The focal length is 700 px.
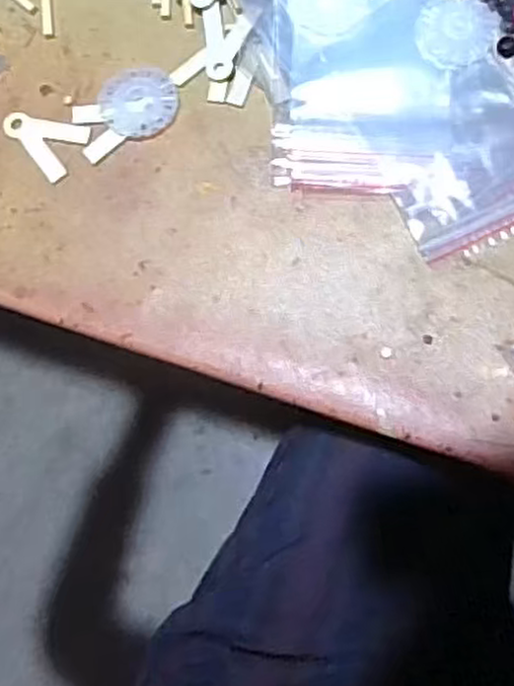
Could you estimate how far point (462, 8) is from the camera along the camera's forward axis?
33.2cm

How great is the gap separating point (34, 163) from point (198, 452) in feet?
2.424

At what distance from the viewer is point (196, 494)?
1.053 m

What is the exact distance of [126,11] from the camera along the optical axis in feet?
1.193

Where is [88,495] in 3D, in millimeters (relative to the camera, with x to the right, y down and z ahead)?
(-228, 200, 1074)

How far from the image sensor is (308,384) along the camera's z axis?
12.98 inches

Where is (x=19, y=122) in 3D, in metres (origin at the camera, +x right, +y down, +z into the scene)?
(-0.122, -0.115, 0.363)

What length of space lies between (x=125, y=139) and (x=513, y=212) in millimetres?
197

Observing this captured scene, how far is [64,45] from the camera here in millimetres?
367

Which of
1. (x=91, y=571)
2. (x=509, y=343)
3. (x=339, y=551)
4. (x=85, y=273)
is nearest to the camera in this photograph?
(x=509, y=343)

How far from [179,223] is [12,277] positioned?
83mm

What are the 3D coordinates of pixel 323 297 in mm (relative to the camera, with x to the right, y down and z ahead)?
(32, -23, 335)

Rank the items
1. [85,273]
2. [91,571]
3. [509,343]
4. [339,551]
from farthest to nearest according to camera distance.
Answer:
[91,571] > [339,551] > [85,273] > [509,343]

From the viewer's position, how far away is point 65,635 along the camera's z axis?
1053mm

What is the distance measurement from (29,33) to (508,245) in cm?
27.7

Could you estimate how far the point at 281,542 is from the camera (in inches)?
17.26

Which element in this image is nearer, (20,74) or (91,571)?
(20,74)

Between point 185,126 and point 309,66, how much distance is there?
0.071m

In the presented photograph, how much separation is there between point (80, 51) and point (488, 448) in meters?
0.285

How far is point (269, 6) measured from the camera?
346 millimetres

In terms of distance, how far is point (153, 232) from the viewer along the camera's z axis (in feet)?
1.144

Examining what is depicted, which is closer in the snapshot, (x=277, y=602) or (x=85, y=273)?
(x=85, y=273)
